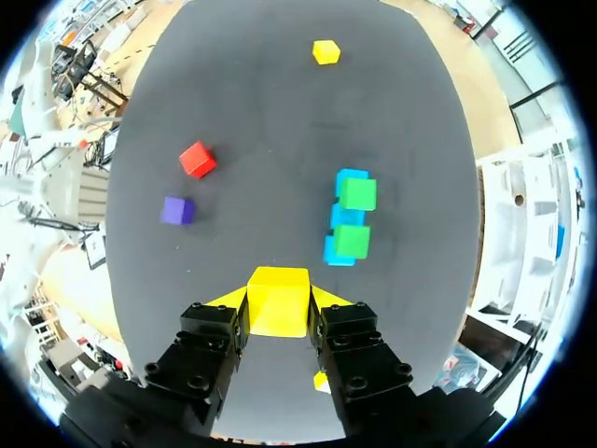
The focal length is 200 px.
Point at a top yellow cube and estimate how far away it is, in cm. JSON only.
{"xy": [326, 51], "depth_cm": 21.1}
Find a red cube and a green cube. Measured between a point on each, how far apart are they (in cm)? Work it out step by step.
Red cube: pixel (198, 161), depth: about 20.7 cm
Green cube: pixel (351, 238), depth: about 17.5 cm
Gap in the image plane: about 18.3 cm
Depth gap = 20.7 - 17.5 = 3.2 cm
Total distance = sqrt(gap in the image plane^2 + depth gap^2) = sqrt(18.3^2 + 3.2^2) = 18.6 cm
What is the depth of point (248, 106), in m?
0.237
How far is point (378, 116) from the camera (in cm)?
23.4
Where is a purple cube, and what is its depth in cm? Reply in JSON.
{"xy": [179, 210], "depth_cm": 20.6}
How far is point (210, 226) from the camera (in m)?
0.236
